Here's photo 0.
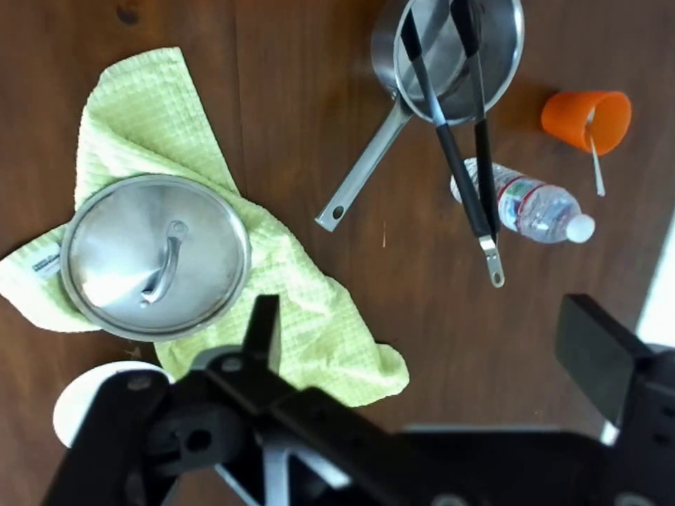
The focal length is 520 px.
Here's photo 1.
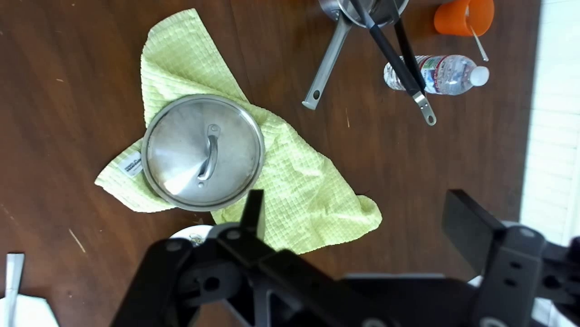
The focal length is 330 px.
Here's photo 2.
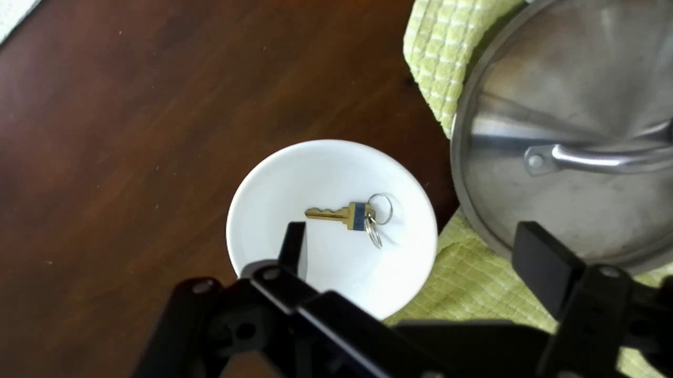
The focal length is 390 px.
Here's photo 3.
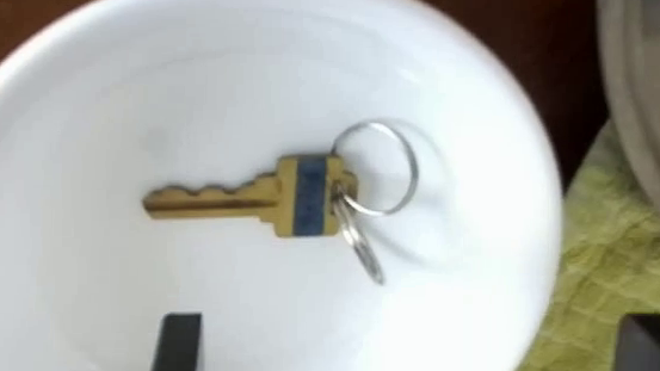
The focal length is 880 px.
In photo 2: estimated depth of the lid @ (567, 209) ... 0.247 meters
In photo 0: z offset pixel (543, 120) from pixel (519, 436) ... 0.603 meters
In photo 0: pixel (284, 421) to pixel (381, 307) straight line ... 0.630 meters
